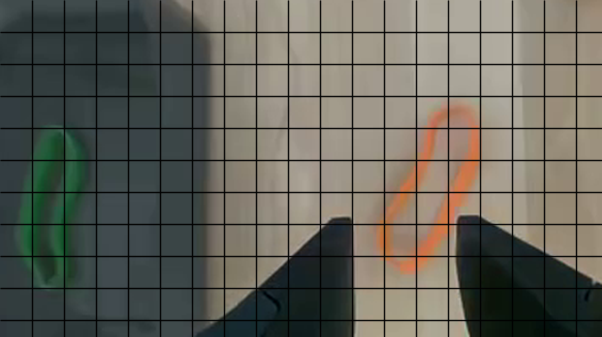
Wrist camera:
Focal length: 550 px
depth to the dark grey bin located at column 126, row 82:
270 mm
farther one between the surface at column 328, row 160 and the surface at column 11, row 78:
The surface at column 11, row 78
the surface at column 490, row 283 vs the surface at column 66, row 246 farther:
The surface at column 66, row 246
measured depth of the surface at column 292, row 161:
252 mm
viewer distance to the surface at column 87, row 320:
279 mm
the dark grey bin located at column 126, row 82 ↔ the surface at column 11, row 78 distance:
63 mm
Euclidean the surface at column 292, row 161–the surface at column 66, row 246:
121 mm
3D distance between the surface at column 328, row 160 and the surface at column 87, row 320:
142 mm
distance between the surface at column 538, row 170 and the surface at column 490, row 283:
160 mm
